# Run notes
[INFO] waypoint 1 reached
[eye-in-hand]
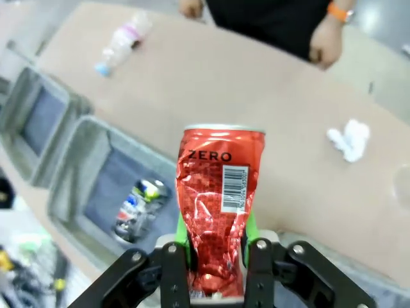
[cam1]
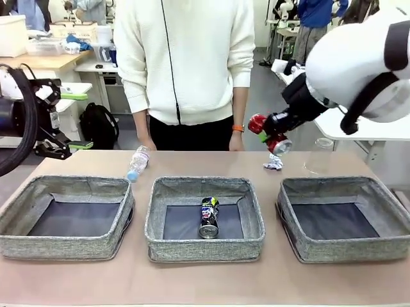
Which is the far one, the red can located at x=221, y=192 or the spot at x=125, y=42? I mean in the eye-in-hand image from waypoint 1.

the spot at x=125, y=42

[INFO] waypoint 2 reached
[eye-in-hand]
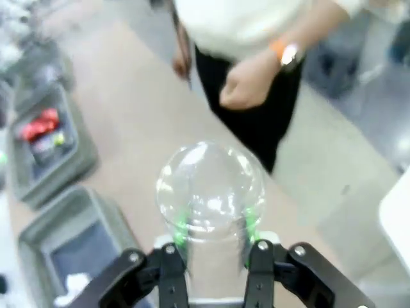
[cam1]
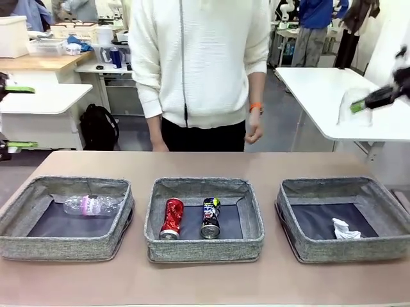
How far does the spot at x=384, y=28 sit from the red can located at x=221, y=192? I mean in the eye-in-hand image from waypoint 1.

187.8 centimetres

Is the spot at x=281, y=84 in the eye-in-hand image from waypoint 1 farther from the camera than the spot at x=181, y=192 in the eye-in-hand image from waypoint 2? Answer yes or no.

yes

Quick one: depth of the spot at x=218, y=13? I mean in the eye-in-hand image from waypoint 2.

38.1 centimetres

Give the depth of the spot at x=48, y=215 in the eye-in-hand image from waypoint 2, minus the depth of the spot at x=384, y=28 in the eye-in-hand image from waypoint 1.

-73.7 centimetres

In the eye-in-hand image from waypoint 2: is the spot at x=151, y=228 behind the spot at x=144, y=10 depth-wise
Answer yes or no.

no

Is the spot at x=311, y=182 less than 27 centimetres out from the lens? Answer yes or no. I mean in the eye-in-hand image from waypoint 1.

no

